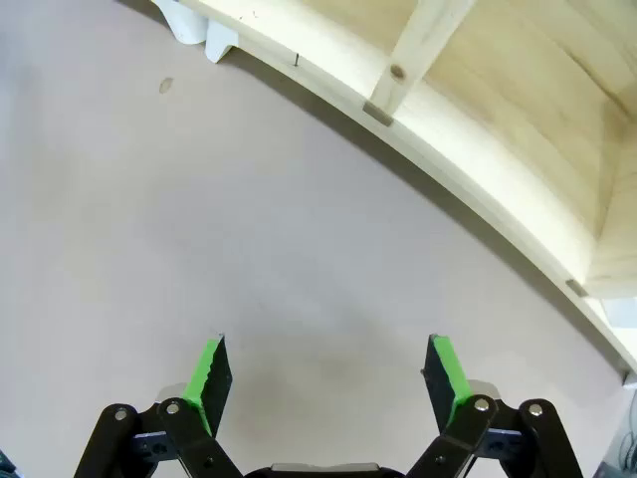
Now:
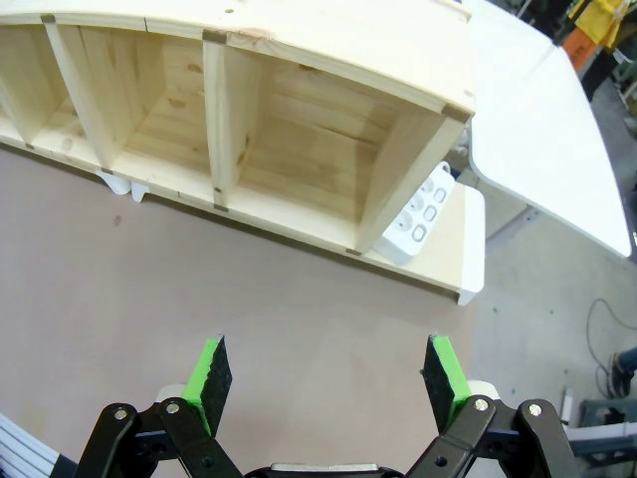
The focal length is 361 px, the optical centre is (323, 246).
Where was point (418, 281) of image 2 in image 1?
[602, 341]
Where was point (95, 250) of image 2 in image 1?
[109, 127]
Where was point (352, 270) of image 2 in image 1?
[539, 300]
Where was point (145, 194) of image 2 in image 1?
[229, 49]
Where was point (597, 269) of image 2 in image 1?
out of view
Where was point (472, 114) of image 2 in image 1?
out of view
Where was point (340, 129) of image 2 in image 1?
[592, 69]
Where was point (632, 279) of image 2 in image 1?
out of view
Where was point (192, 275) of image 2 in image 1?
[275, 225]
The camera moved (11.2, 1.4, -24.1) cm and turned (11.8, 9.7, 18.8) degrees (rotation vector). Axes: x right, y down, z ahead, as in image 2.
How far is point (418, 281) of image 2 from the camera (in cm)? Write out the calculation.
Same point in image 1: (602, 341)
Lens distortion: too large to triangulate
Depth by eye: about 55.2 cm
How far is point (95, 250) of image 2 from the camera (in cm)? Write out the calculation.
Same point in image 1: (109, 127)
Lens distortion: too large to triangulate
Depth by eye: about 45.9 cm
